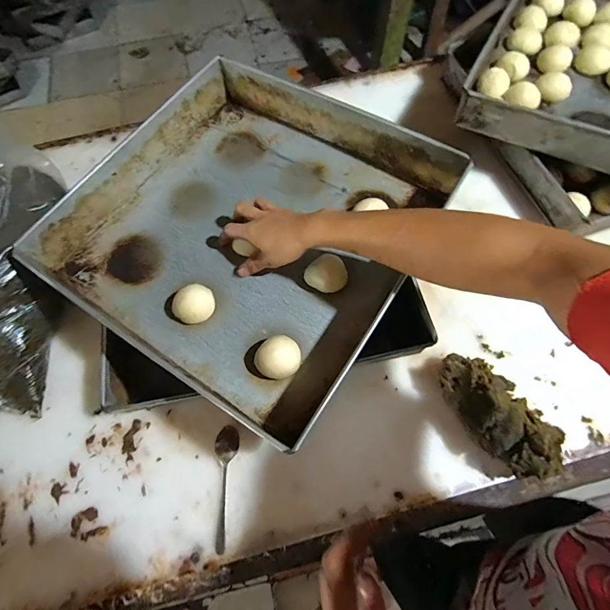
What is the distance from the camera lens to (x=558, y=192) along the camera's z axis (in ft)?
1.740

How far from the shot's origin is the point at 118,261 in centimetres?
50.2

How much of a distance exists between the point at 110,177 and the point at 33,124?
174.2 centimetres

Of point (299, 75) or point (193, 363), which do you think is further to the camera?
point (299, 75)

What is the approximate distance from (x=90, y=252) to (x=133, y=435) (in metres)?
0.257

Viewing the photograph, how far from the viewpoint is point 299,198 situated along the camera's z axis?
0.528 metres

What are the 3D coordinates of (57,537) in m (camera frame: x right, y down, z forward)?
(-0.289, 0.271, 0.429)

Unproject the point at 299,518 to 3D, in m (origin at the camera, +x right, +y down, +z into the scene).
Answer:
(-0.008, 0.247, 0.434)

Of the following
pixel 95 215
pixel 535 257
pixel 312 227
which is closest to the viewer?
pixel 535 257

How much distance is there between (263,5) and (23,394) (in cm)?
246.7

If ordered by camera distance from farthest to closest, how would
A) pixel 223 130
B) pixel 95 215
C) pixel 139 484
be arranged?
1. pixel 223 130
2. pixel 95 215
3. pixel 139 484

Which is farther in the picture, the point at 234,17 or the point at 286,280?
the point at 234,17

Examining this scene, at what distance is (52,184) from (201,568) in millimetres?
538

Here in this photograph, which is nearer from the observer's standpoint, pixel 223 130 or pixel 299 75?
pixel 223 130

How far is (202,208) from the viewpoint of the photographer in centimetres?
52.9

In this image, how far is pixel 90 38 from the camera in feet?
6.848

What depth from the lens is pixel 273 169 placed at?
1.806 ft

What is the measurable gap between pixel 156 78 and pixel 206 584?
2397 millimetres

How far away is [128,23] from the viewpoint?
2110mm

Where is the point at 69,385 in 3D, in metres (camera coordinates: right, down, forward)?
(-0.319, 0.108, 0.491)

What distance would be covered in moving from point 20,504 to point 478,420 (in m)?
0.551

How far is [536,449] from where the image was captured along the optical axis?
393 mm

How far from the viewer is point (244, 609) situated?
1137mm
